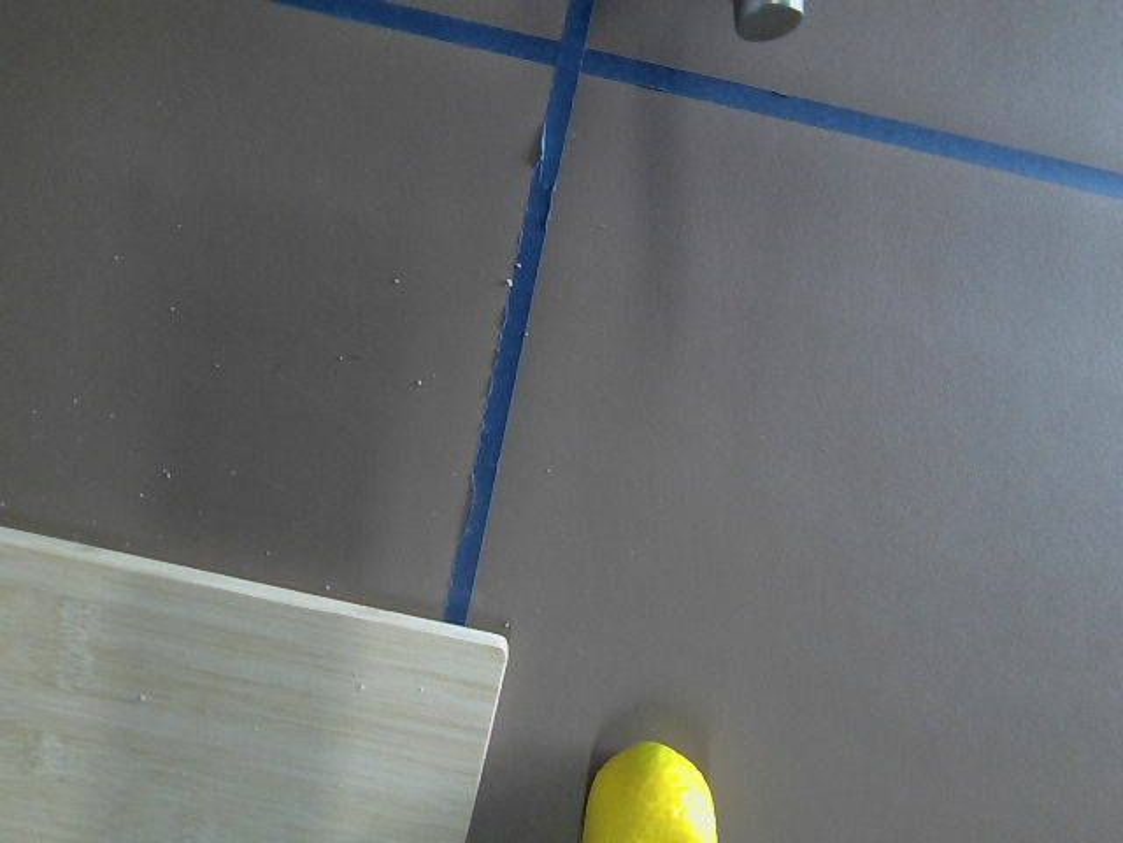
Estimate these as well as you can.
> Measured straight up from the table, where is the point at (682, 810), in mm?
39 millimeters
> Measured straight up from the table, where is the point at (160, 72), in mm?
0 millimeters
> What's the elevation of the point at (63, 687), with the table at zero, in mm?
17 millimeters
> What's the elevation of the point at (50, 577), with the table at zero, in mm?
17 millimeters
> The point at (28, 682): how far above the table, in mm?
18 millimeters
